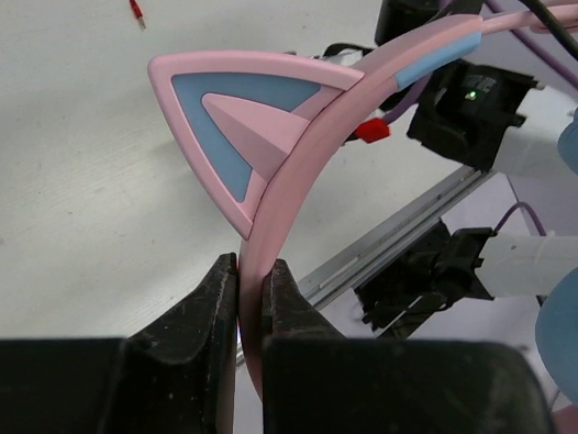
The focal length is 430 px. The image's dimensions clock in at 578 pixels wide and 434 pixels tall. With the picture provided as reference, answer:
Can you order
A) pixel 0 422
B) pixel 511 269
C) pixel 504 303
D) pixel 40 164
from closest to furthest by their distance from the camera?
pixel 0 422, pixel 40 164, pixel 511 269, pixel 504 303

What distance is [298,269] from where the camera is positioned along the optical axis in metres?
0.560

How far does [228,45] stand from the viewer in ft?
1.778

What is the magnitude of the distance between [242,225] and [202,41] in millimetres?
470

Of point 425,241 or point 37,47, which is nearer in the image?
point 37,47

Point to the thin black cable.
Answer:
(555, 28)

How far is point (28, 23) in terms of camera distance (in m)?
0.428

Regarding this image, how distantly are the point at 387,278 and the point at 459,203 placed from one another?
209 millimetres

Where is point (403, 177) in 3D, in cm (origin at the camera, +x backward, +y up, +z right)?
(-67.0, 6.1, 17.6)

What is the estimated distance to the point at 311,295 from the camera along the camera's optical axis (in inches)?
22.18

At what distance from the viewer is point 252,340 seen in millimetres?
126

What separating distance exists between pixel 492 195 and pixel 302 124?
0.746 m

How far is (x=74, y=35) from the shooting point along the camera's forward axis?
17.74 inches

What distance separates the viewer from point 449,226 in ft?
2.318

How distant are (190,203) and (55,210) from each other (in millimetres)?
142

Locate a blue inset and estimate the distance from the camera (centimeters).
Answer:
(204, 128), 11.0 centimeters

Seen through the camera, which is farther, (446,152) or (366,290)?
(366,290)

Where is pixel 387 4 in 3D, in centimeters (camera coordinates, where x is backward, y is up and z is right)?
(-32.6, 15.9, 7.4)

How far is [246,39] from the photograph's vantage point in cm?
55.7
